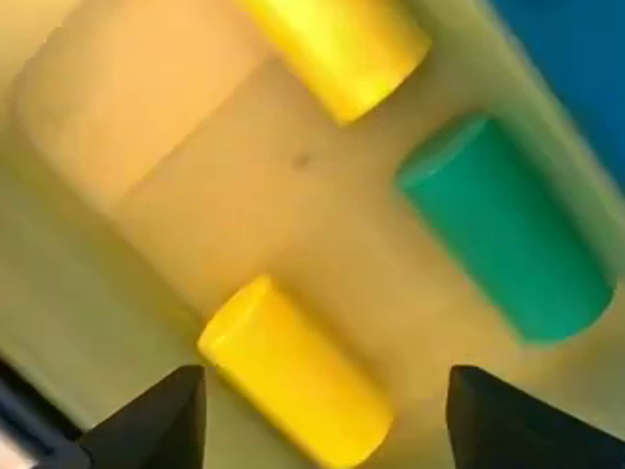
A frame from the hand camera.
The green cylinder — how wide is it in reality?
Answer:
2.8 centimetres
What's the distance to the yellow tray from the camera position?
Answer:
19.6 centimetres
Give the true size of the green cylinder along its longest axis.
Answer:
6.6 centimetres
